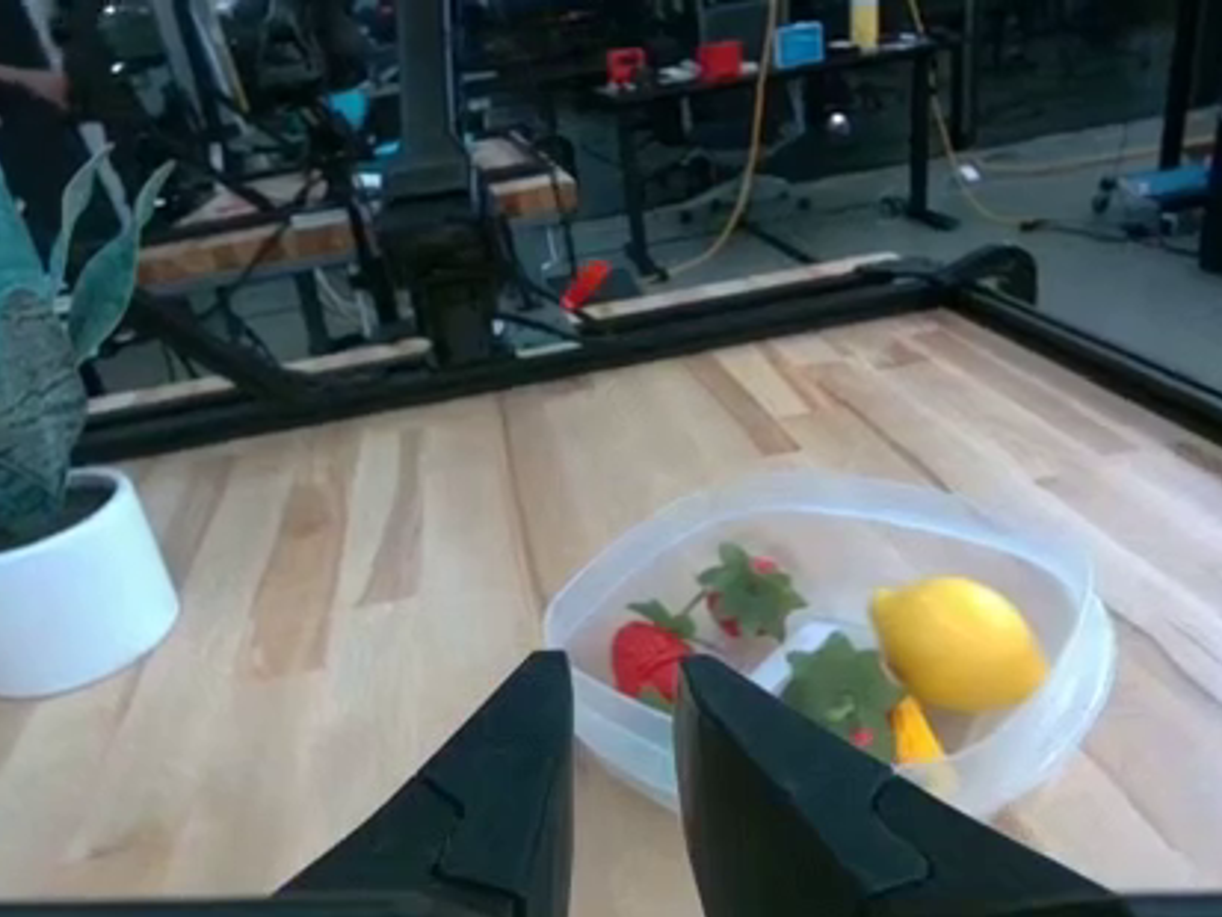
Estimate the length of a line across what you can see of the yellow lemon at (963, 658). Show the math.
Physical size ≈ 4.6 cm
Endpoints: (937, 578), (981, 710)
Apparent size = √((981 − 937)² + (710 − 578)²) = 139 px
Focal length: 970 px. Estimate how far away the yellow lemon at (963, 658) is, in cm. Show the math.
Depth = focal length × physical size ÷ apparent size = 970 × 4.6 ÷ 139 = 32.1 cm
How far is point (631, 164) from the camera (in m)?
3.85
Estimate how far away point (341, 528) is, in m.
0.55
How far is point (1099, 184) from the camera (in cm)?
368.8
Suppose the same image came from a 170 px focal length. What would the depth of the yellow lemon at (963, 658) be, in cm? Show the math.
Depth = focal length × physical size ÷ apparent size = 170 × 4.6 ÷ 139 = 5.6 cm
